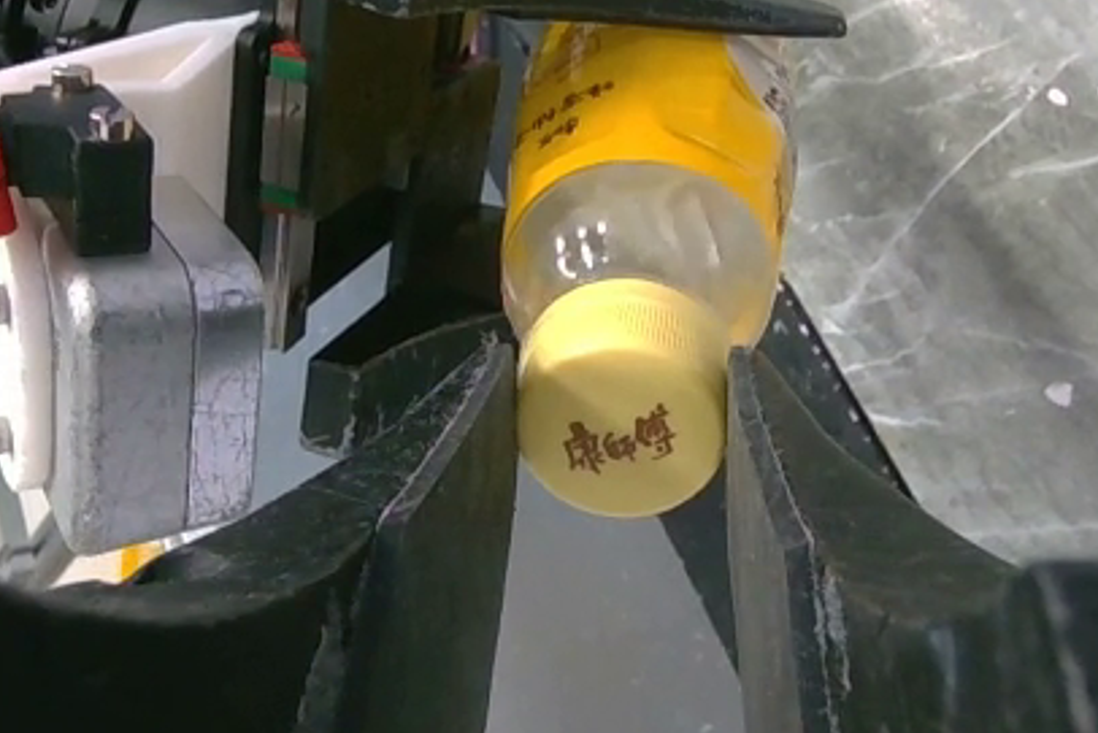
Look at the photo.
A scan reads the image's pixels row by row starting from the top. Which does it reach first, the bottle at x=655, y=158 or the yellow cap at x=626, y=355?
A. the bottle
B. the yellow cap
A
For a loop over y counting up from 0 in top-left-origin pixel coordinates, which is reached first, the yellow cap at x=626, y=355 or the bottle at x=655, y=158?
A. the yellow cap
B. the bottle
B
